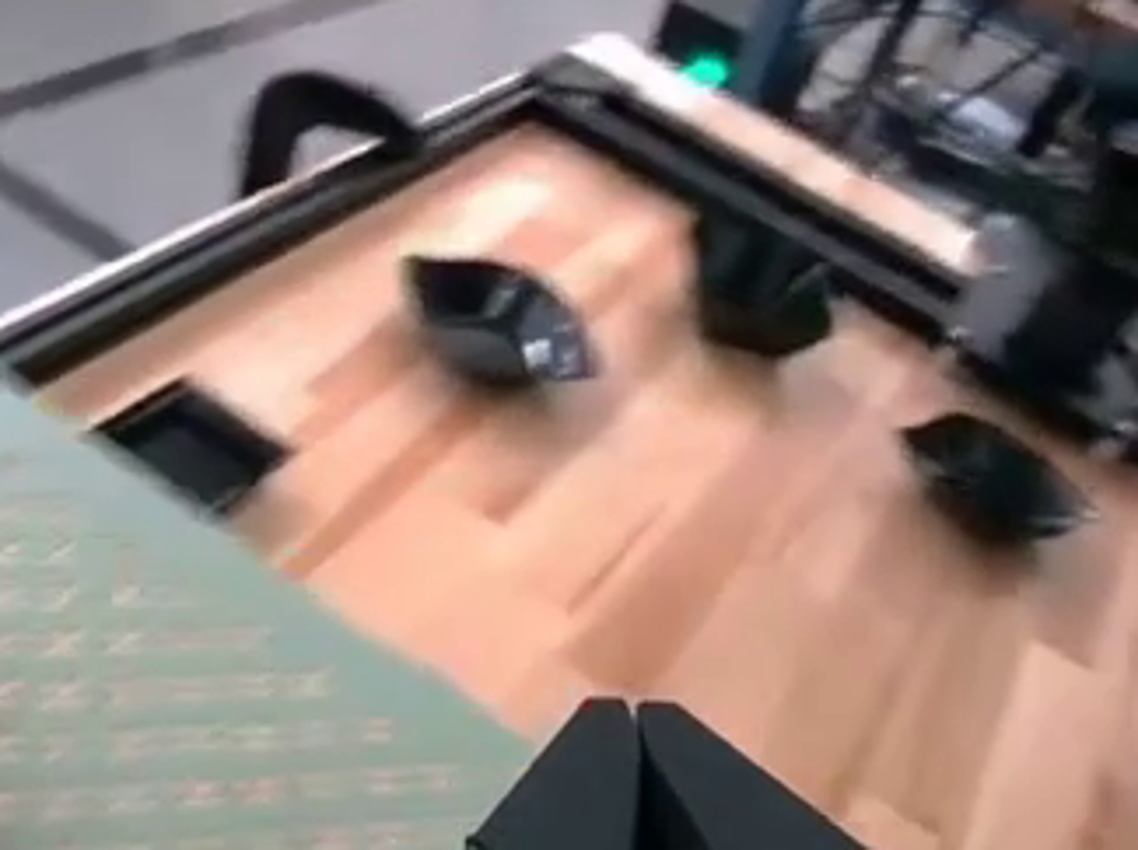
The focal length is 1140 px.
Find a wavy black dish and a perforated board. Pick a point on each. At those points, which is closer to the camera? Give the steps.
Wavy black dish: pixel (502, 327), depth ~ 55.1 cm
Perforated board: pixel (204, 760), depth ~ 20.4 cm
Depths: 20.4 < 55.1
Closer: perforated board
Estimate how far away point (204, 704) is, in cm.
21.2
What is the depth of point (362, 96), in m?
0.612
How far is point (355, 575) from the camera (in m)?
0.445
